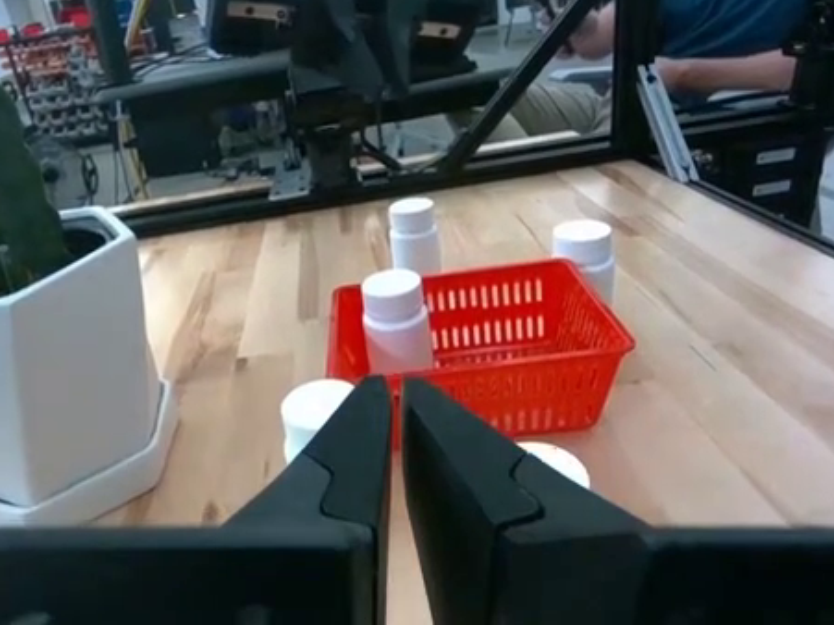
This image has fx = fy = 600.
Q1. how far from the cap at 394,298 are the gripper tips right now
A1. about 0.228m

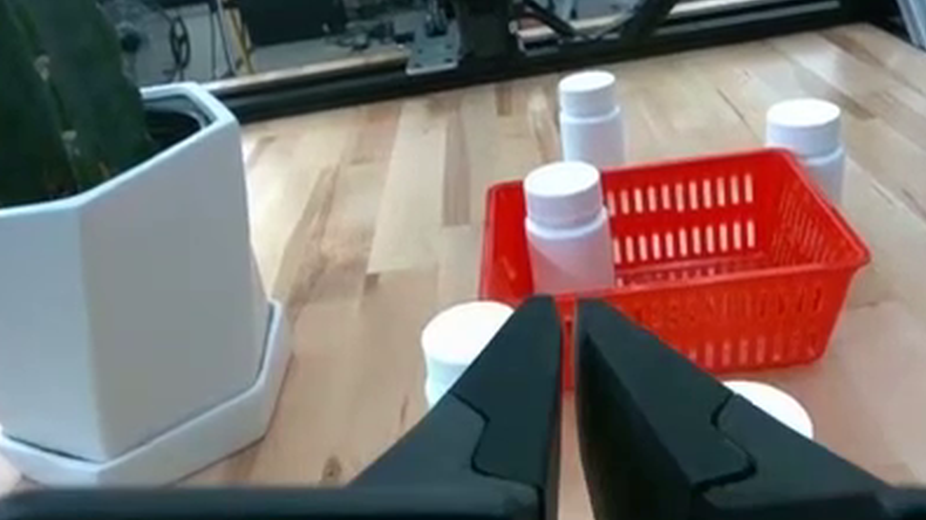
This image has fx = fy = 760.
Q2. how far from the cap at 800,118 are the gripper tips right now
A2. about 0.326m

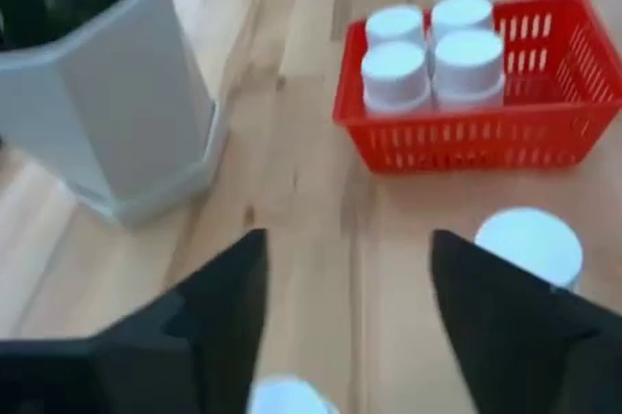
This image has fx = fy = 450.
Q3. how far from the red basket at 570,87 are the gripper tips right now
A3. about 0.258m

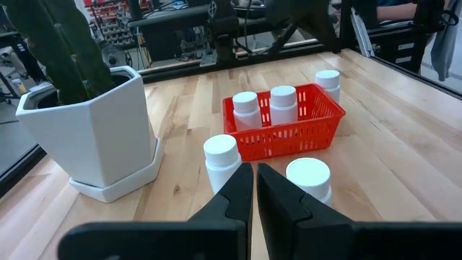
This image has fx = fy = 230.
Q4. how far from the cap at 307,170 are the gripper tips right now
A4. about 0.112m

